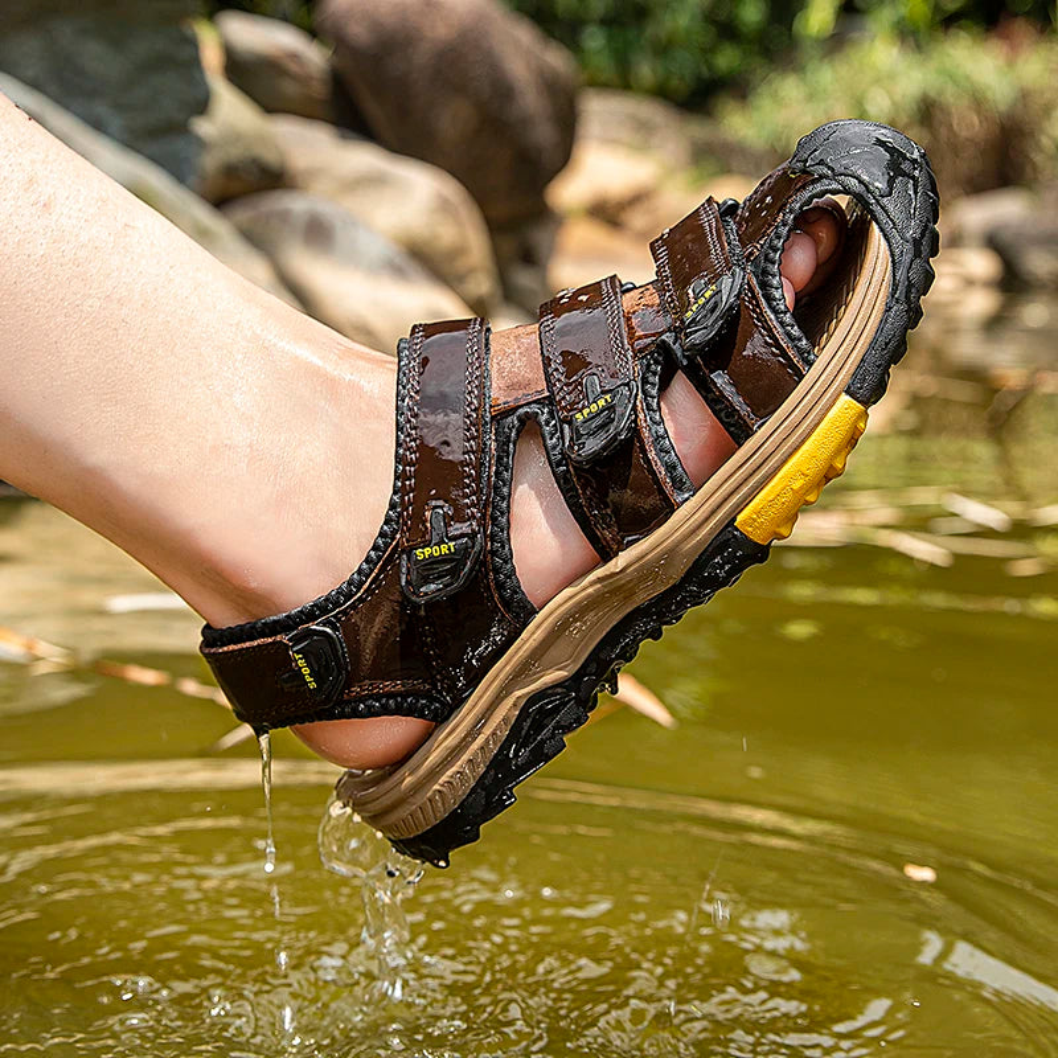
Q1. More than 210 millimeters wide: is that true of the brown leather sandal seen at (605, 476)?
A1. No

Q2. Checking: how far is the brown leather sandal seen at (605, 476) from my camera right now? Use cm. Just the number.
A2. 76.1

